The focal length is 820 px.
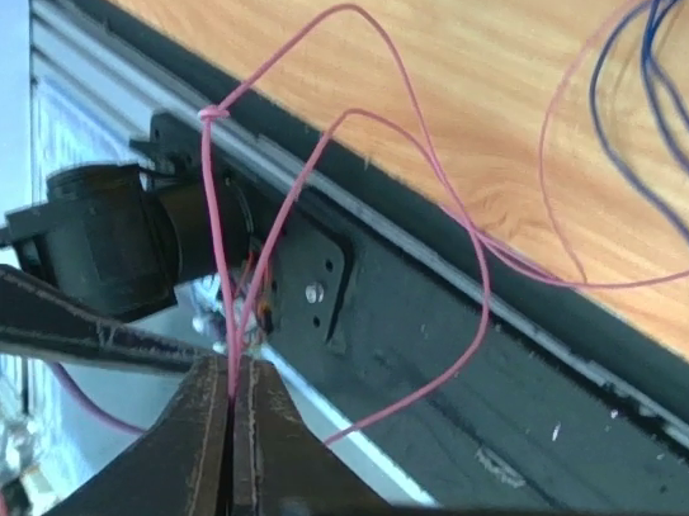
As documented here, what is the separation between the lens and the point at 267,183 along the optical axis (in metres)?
0.493

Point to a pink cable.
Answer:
(208,117)

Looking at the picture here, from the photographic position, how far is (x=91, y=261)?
0.410 metres

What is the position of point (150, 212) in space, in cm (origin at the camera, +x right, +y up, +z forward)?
(-10.9, 2.5, 44.8)

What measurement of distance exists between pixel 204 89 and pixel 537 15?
0.255 metres

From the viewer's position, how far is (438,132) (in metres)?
0.396

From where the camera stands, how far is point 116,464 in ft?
0.300

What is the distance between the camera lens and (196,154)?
1.709 feet

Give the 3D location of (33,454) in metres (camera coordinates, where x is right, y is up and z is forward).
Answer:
(-0.370, -0.234, 0.925)

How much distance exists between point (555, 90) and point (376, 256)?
0.137 meters

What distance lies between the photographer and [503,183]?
0.376m

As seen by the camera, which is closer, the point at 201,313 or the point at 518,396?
the point at 518,396

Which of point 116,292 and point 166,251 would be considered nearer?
point 116,292

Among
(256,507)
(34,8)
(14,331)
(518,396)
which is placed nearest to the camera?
(256,507)

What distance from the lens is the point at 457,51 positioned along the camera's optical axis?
37.6cm

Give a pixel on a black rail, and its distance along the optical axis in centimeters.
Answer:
(498,396), 40.7 centimeters

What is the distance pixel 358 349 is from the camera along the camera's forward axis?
18.48 inches

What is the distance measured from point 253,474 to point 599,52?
28.1 cm
